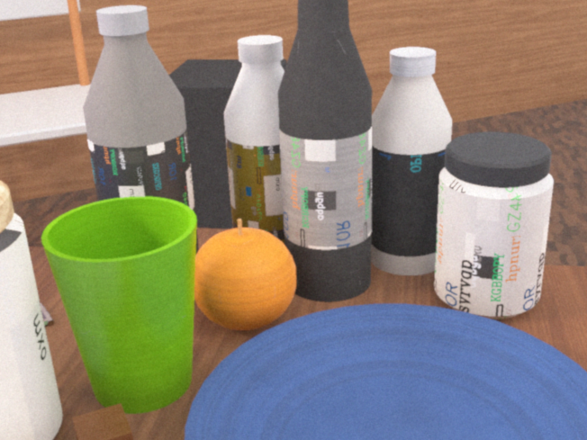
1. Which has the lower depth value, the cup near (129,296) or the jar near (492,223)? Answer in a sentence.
Between the cup near (129,296) and the jar near (492,223), the lens is nearest to the cup.
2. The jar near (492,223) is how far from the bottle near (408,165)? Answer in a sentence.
A string stretched from the bottle near (408,165) to the jar near (492,223) would measure 0.079m.
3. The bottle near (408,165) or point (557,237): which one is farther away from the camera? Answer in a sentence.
Between the bottle near (408,165) and point (557,237), the one lying at greater depth is point (557,237).
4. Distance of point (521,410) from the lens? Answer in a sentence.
The camera is separated from point (521,410) by 0.385m.
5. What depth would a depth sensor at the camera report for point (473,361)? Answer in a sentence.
Point (473,361) sits 0.418m from the camera.
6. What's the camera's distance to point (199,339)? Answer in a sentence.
The photo places point (199,339) at a depth of 0.469m.
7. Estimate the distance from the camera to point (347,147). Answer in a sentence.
Along the camera's viewing axis, point (347,147) is 0.459m out.
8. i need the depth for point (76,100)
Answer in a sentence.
The scene depth at point (76,100) is 2.075m.
